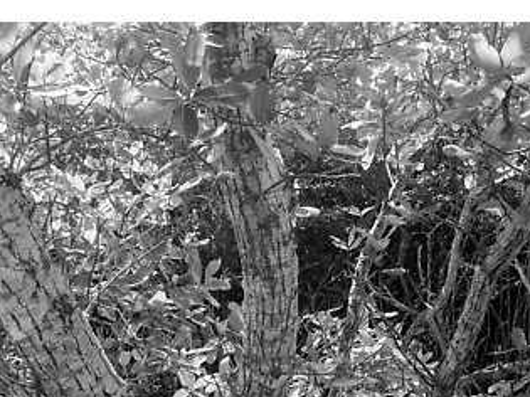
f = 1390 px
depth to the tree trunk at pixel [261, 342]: 11.3 feet
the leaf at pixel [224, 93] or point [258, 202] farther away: Point [258, 202]
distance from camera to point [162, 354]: 12.7 feet
